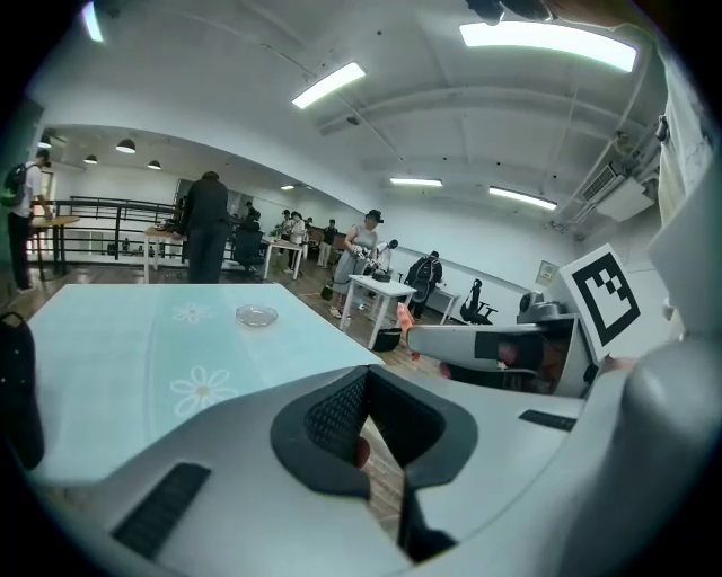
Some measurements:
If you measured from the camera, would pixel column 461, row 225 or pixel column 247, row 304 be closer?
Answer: pixel column 247, row 304
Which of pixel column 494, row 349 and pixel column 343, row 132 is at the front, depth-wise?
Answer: pixel column 494, row 349
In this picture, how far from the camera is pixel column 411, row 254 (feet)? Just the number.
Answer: 16
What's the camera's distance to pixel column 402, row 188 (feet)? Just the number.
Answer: 15
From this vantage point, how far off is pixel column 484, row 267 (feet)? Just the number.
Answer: 12
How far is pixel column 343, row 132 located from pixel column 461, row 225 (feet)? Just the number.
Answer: 12
